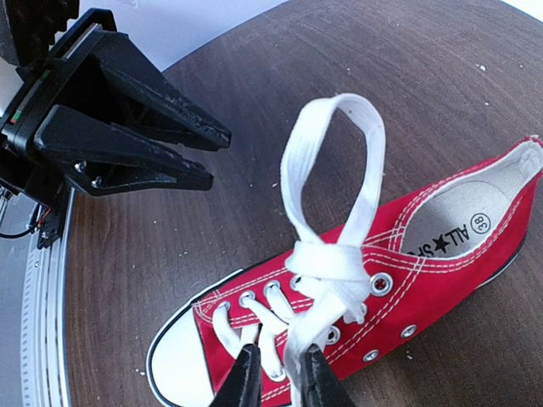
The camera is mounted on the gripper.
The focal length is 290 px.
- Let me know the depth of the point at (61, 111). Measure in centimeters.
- 9.0 cm
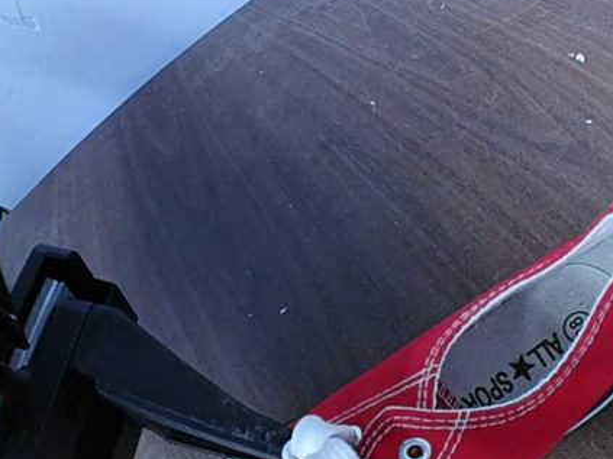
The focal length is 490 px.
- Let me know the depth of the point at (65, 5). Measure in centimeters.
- 47.3 cm
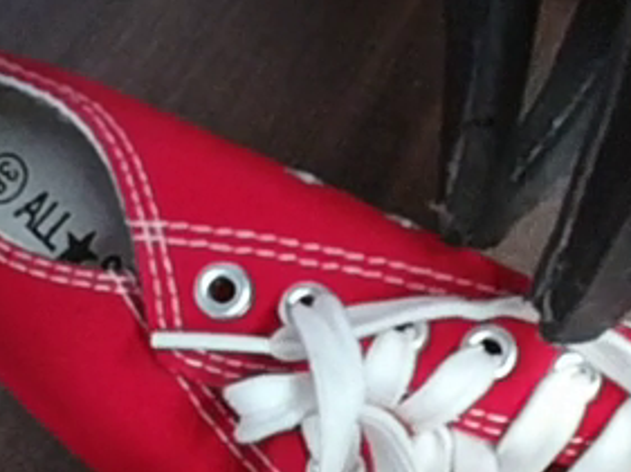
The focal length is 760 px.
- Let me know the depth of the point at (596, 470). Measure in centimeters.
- 11.8 cm
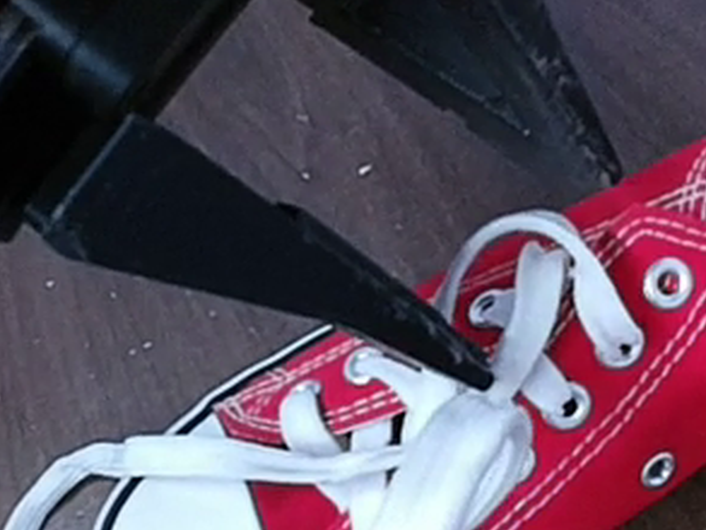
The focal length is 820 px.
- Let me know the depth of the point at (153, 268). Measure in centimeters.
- 10.2 cm
